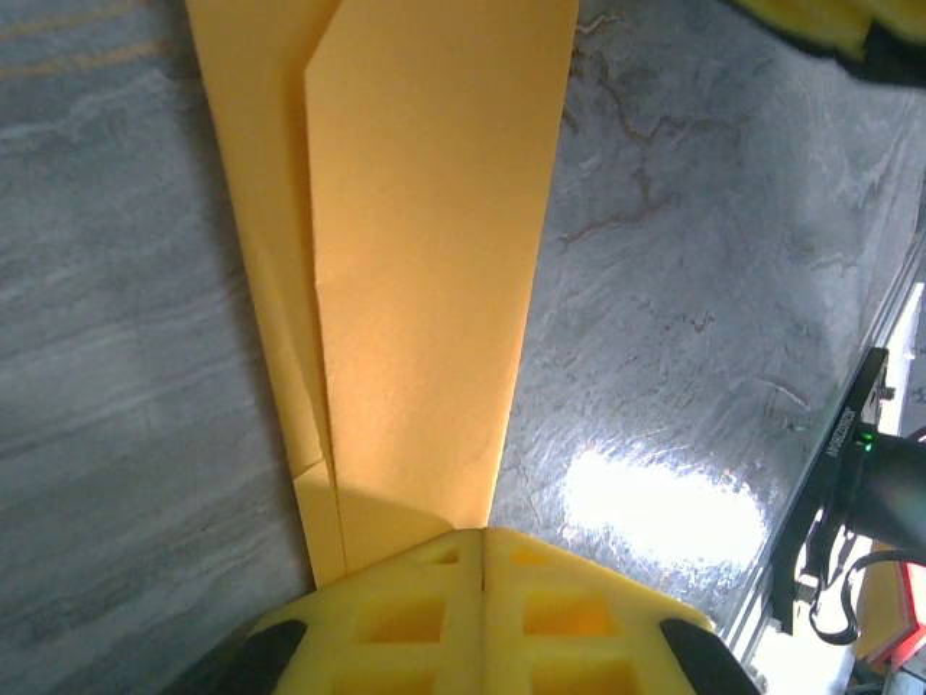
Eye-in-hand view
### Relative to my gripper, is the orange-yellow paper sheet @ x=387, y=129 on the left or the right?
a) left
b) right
a)

